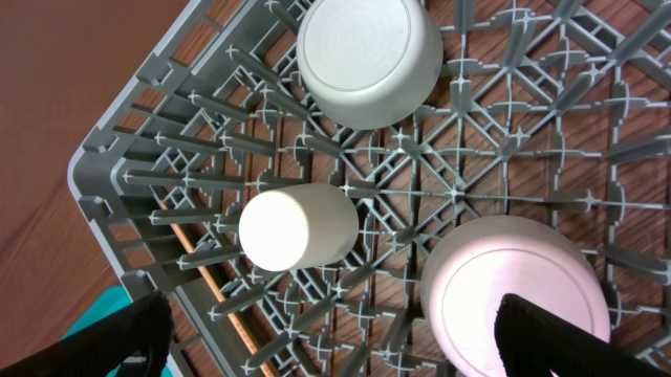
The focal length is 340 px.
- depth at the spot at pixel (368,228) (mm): 319
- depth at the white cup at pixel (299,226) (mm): 231
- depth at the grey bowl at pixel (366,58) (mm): 240
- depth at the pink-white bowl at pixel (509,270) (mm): 201
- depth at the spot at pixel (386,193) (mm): 317
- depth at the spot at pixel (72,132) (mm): 482
